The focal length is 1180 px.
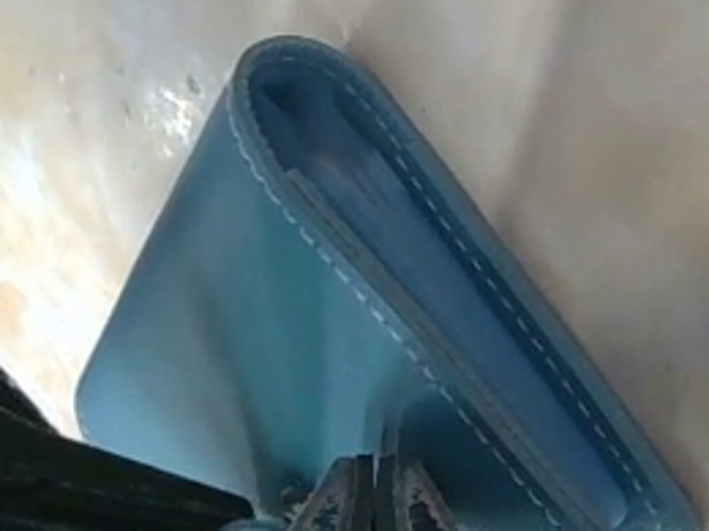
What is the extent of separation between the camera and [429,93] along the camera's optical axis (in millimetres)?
139

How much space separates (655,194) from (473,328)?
0.029m

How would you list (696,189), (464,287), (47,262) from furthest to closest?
(47,262) → (464,287) → (696,189)

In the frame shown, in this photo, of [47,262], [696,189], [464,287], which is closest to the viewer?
[696,189]

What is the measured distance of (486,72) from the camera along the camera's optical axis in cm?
13.0

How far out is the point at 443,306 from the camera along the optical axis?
0.451 feet

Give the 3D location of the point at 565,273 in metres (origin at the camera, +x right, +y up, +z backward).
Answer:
(0.024, -0.001, -0.133)

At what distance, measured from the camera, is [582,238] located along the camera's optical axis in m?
0.129

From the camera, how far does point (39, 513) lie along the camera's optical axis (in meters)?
0.146

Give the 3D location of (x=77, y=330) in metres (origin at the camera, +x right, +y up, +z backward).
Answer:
(-0.059, -0.014, -0.254)

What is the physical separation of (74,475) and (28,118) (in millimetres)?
98

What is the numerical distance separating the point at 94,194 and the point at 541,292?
108mm

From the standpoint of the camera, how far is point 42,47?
210 mm

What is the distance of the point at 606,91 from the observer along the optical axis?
0.119 metres

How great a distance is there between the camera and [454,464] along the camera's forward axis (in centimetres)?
13.8

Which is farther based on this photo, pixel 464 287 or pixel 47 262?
pixel 47 262

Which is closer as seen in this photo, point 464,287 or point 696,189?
point 696,189

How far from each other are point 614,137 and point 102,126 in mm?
110

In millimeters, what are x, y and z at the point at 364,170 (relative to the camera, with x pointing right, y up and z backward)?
(1, 11, -144)

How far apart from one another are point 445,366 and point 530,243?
0.057ft

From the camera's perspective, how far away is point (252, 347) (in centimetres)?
16.0

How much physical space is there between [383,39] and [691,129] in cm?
4.3
